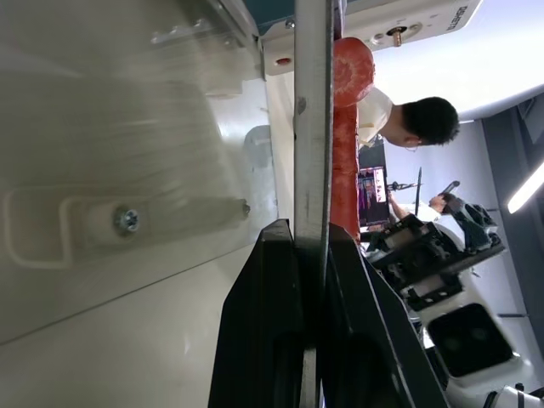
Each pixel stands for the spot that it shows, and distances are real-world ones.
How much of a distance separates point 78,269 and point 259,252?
5.9 cm

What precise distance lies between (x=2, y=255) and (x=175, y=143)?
3.04 inches

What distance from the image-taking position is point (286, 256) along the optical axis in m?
0.069

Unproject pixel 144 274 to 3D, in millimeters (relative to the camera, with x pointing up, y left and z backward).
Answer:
(-24, 45, -118)

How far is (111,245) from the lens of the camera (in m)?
0.105

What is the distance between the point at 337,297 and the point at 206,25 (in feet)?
0.539

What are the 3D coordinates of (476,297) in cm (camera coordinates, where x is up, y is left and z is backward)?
(-5.9, -13.0, -21.1)

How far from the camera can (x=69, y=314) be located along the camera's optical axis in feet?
0.301

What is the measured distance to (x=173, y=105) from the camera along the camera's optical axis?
141 mm

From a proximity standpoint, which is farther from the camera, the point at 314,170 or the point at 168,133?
the point at 168,133

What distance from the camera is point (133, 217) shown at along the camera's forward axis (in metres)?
0.115

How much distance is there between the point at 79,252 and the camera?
9.5 cm

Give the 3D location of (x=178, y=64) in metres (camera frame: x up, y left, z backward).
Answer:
(0.062, 0.041, -0.146)

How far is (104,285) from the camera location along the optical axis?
10.2 centimetres

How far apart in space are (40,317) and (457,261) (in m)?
0.221

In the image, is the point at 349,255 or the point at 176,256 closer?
the point at 349,255

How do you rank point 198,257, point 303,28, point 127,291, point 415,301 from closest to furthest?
point 303,28, point 127,291, point 198,257, point 415,301

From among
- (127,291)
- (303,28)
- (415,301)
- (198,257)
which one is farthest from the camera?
(415,301)

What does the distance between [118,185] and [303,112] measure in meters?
0.073

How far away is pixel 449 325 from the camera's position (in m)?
0.213

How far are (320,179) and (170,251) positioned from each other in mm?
87

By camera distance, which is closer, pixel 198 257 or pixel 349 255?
pixel 349 255

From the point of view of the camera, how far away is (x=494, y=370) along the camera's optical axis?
0.652 feet
